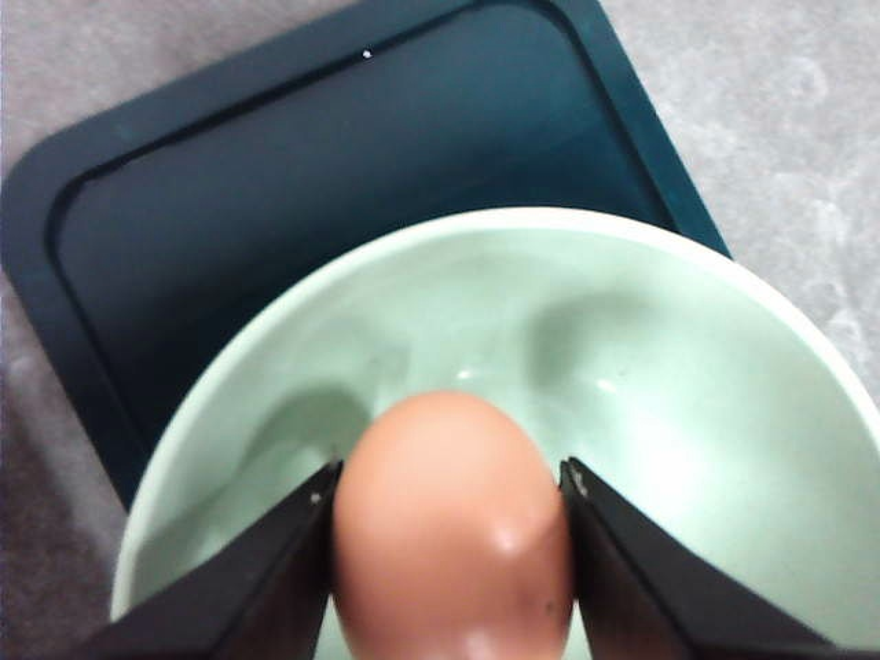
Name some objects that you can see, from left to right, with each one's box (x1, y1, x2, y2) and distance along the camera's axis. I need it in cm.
1. black plastic tray: [3, 0, 726, 503], 15.5 cm
2. light green bowl: [113, 208, 880, 646], 14.0 cm

